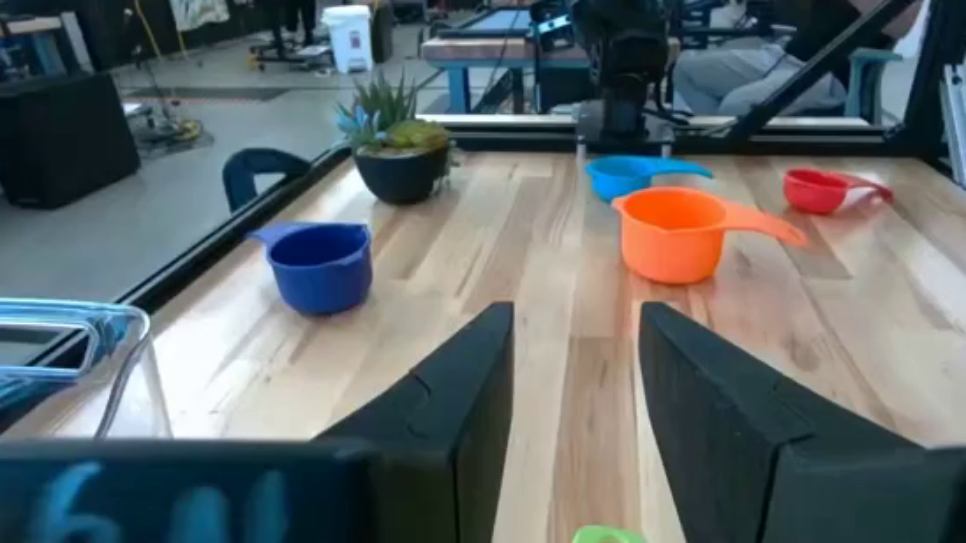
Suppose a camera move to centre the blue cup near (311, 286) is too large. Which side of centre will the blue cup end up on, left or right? Right
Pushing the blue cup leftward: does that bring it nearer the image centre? No
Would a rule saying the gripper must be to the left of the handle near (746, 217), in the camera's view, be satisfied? Yes
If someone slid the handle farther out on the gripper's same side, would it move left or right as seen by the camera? Right
